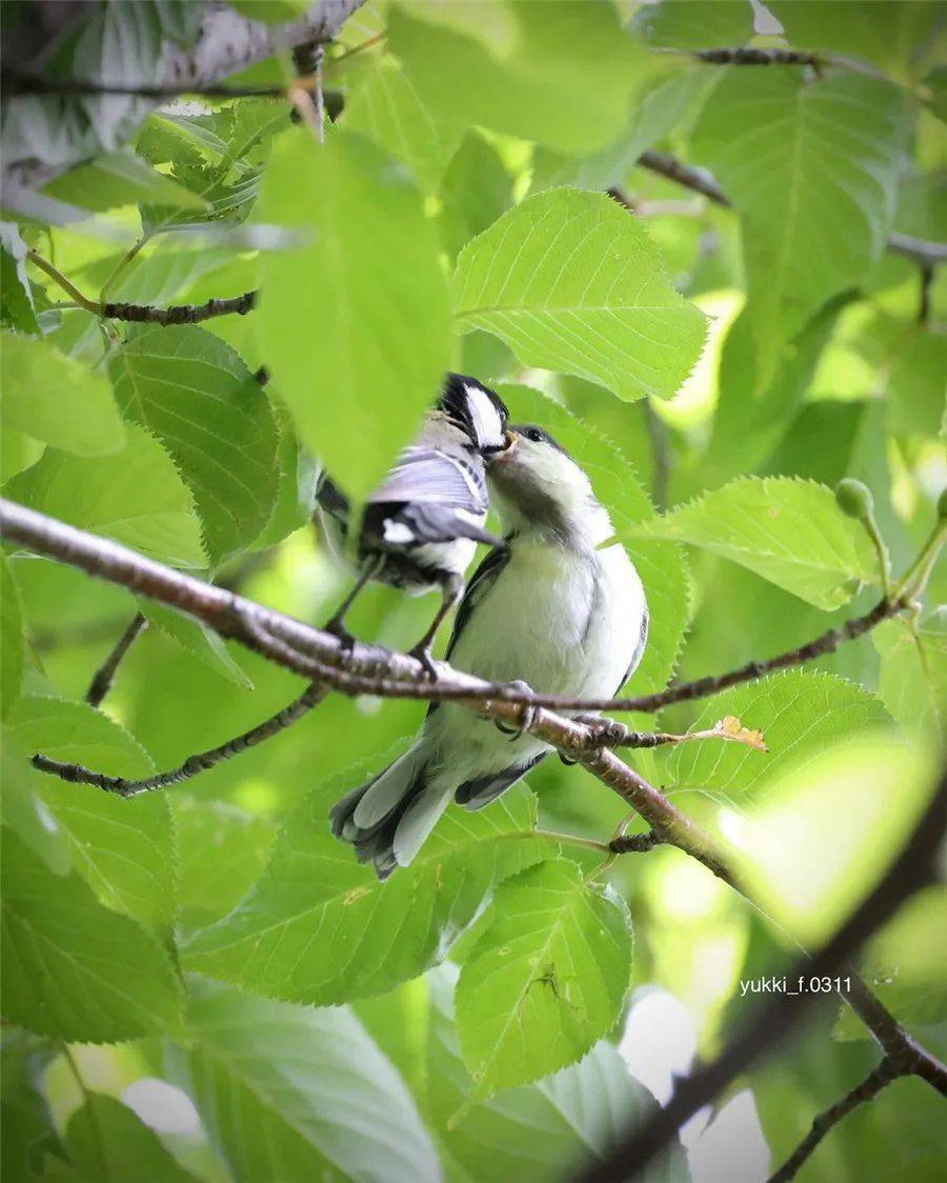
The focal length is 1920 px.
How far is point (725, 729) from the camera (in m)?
0.544
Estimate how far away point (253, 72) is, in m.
0.415
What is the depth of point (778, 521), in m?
0.454
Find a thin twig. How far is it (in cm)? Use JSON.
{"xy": [190, 761], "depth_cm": 47.9}
